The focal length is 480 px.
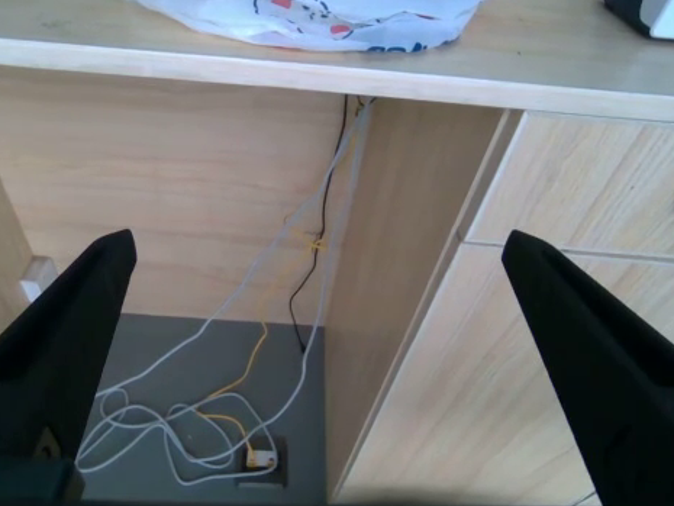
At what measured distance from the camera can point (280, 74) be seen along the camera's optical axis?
10.81 inches

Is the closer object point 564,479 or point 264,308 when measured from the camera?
point 564,479

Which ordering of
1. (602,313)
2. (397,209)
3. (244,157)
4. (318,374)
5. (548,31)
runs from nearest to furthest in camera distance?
(602,313) < (548,31) < (397,209) < (244,157) < (318,374)

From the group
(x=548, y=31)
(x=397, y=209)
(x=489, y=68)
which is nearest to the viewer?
(x=489, y=68)

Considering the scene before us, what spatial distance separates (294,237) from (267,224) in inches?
2.79

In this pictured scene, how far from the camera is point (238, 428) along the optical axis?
1.122 m

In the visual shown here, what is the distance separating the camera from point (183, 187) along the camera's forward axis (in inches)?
39.49

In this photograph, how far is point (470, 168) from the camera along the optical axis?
442 mm

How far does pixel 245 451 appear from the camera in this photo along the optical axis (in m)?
1.091

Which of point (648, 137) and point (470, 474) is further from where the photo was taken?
point (470, 474)

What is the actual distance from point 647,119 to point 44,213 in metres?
1.114

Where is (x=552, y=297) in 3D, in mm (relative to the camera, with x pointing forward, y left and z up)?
(113, -48, -10)

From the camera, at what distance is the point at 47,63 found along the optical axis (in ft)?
0.872

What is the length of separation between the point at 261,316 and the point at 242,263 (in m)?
0.206

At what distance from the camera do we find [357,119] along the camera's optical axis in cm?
87.5

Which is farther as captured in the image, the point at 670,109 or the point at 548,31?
the point at 548,31

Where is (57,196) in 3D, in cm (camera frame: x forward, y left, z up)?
(100.7, 61.5, 12.4)

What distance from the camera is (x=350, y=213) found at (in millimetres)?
1029

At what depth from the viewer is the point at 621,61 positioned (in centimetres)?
37.3

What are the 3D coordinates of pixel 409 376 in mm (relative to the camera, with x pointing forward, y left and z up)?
(604, -88, -153)

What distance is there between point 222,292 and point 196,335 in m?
0.148

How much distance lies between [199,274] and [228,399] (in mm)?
317

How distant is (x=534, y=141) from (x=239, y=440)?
979mm
